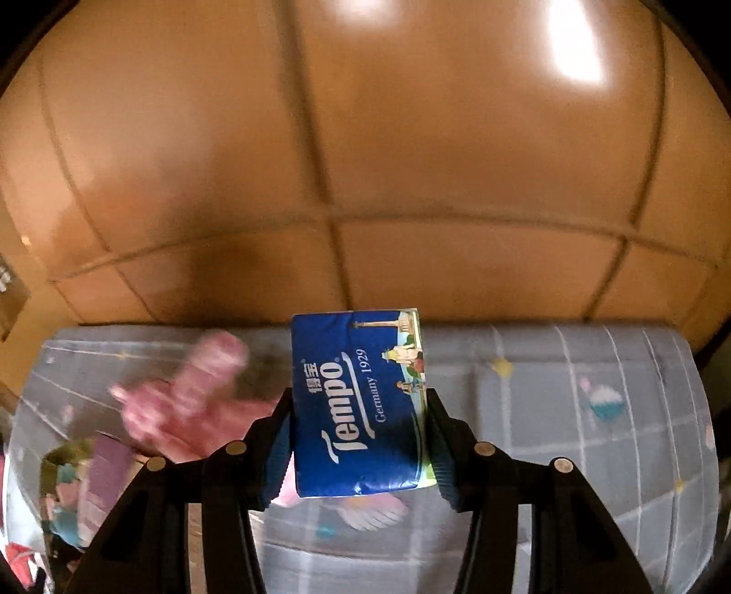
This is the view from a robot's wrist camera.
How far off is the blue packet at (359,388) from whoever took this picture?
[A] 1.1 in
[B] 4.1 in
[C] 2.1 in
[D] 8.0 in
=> B
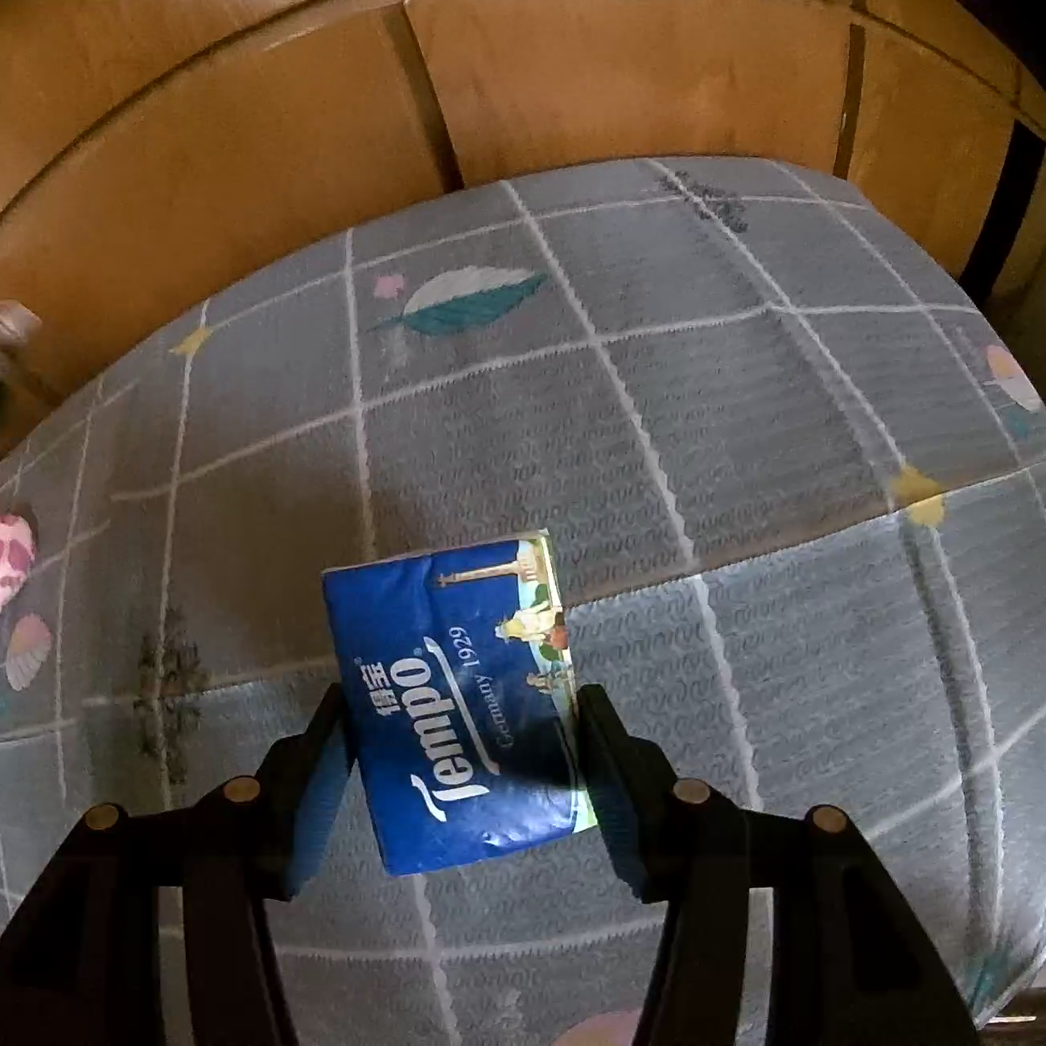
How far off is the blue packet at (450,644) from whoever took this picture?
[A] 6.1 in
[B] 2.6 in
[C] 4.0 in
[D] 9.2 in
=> C
